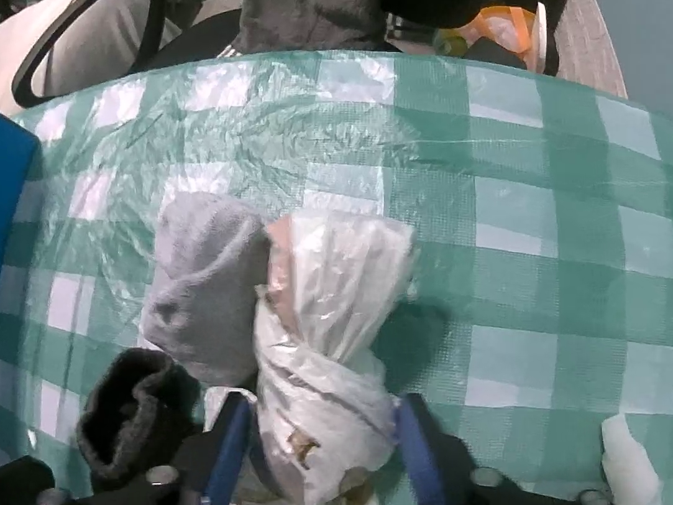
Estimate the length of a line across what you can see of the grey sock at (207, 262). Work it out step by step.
Actual size ≈ 6.1 cm
Endpoints: (194, 377), (216, 194)
Size in pixels = √((216 − 194)² + (377 − 194)²) = 184 px
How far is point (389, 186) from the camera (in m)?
0.147
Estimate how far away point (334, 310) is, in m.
0.100
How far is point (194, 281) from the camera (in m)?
0.101
